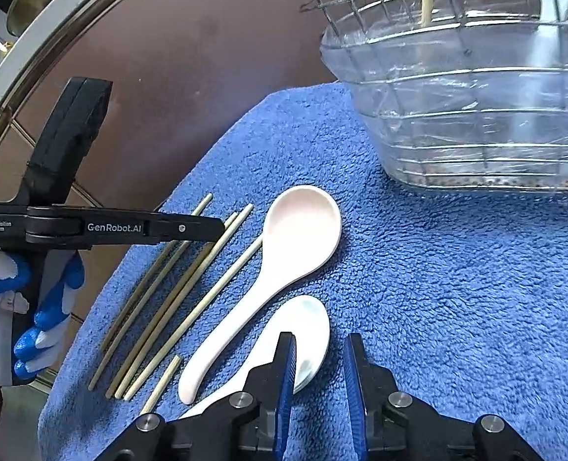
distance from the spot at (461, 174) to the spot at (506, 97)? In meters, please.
0.049 m
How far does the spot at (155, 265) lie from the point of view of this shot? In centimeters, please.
26.5 cm
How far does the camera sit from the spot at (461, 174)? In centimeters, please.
13.0 cm
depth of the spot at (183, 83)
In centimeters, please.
37.0 cm
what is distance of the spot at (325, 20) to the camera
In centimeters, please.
36.3 cm
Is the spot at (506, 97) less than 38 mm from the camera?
no
